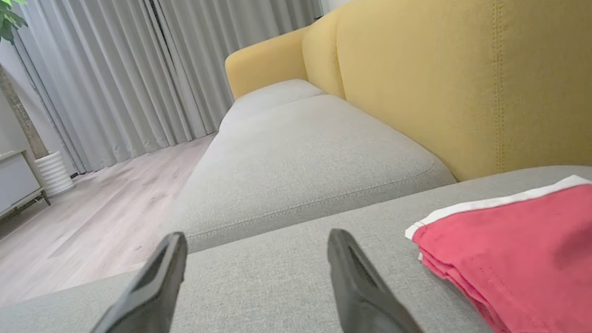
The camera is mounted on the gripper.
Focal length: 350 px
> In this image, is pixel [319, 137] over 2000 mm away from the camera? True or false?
false
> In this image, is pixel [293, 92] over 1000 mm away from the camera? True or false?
true
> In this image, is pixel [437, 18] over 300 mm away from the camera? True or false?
true
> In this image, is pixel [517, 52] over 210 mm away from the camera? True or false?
true
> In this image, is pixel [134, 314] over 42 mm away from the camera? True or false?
true
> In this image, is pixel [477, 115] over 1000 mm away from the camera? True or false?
false
